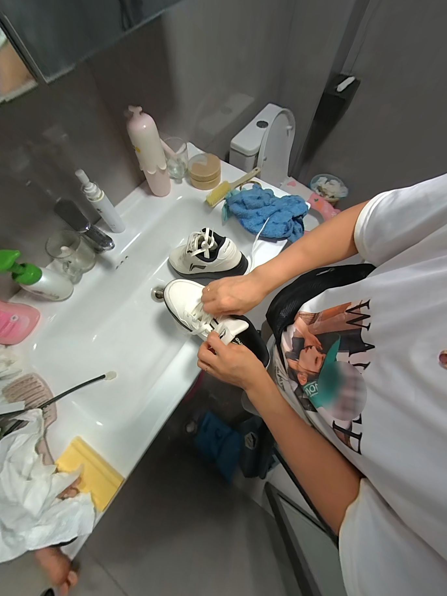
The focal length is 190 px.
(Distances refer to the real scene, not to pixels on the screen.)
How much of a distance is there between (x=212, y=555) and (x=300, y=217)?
1110mm

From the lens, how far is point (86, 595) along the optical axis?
329 millimetres

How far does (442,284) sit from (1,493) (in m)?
0.65

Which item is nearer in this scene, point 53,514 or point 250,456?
point 53,514

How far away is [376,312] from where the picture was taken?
8.48 inches

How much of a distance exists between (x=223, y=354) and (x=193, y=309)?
0.13 metres

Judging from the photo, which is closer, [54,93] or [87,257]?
[87,257]

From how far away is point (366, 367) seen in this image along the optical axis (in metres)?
0.21

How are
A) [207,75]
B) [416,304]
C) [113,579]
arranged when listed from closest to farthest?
1. [416,304]
2. [113,579]
3. [207,75]

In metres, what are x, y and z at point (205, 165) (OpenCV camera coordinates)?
(-0.061, -0.441, 0.638)

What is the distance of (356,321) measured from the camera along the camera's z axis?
0.24 m

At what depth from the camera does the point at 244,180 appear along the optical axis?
25.25 inches

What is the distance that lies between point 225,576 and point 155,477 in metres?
0.39

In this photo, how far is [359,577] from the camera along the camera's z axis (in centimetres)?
17.5

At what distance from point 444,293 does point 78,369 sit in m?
0.67

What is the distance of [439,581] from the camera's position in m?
0.13

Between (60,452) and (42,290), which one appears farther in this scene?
(42,290)

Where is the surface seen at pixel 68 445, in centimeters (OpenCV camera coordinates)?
(-31.3, 29.8, 38.8)

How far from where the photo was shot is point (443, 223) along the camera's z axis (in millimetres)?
200

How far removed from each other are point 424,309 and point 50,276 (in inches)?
25.46

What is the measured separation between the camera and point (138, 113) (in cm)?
45.3

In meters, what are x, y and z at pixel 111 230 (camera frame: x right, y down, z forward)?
(-0.337, -0.204, 0.576)

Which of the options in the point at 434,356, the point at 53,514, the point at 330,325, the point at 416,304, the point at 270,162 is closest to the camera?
the point at 434,356
